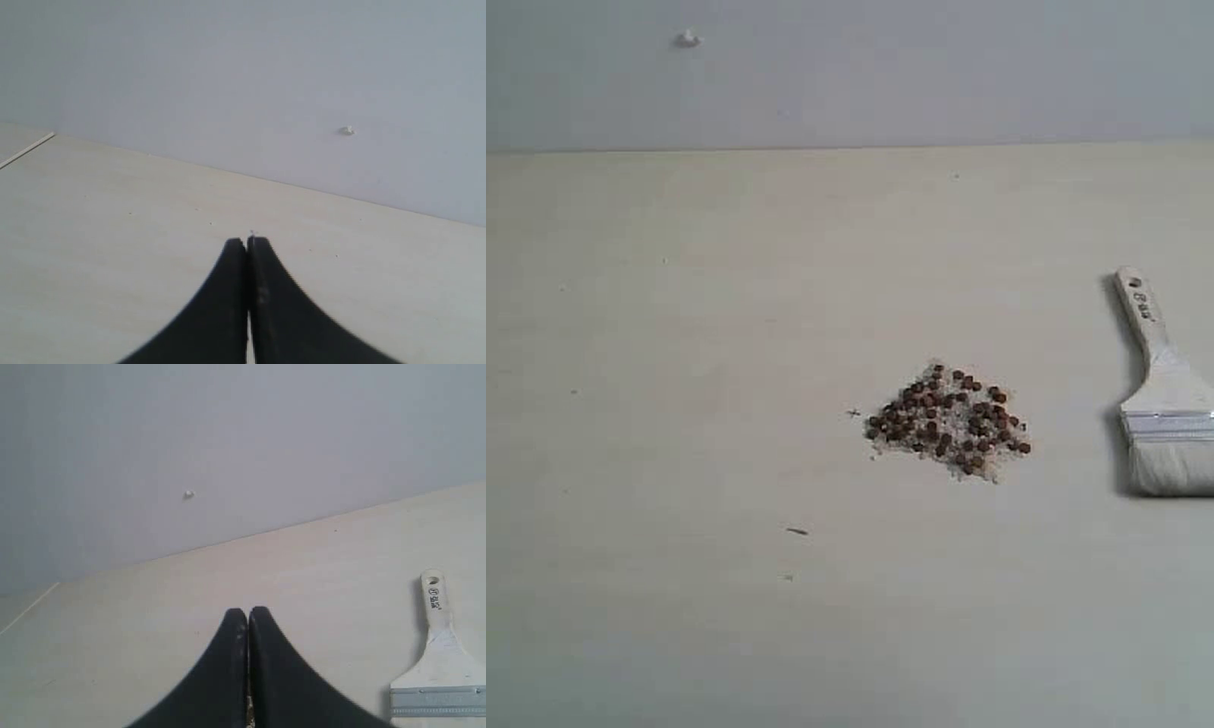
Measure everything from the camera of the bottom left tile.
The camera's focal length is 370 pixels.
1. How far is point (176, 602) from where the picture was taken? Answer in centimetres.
Roughly 64.0 centimetres.
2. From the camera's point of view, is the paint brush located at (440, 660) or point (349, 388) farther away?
Point (349, 388).
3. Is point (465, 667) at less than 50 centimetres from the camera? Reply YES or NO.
YES.
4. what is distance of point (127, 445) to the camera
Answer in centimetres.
Roughly 75.3 centimetres.
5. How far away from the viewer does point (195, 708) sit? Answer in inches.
Roughly 2.6 inches.
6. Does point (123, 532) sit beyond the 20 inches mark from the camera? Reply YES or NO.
YES.
